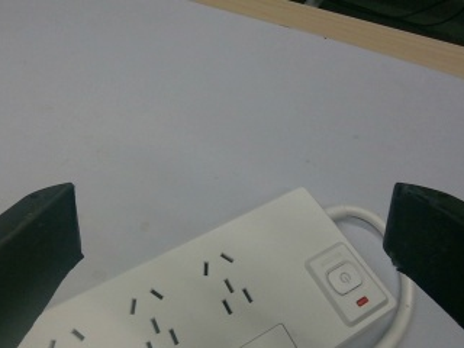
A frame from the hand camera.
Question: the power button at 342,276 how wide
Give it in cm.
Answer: 1.7

